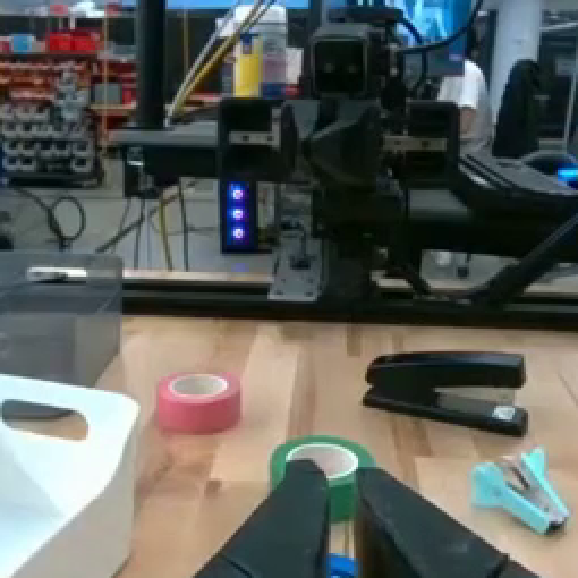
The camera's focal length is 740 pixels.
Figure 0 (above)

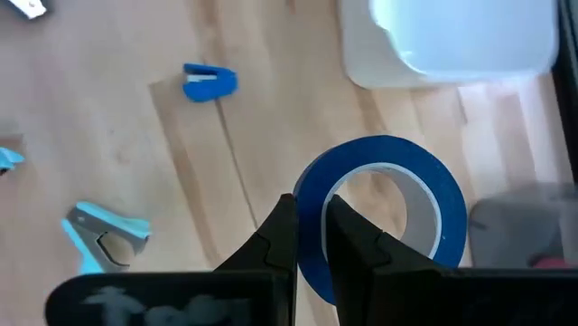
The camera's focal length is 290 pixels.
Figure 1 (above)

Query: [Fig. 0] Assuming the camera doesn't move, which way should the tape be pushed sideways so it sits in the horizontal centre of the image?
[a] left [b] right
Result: b
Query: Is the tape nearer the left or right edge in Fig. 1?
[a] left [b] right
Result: b
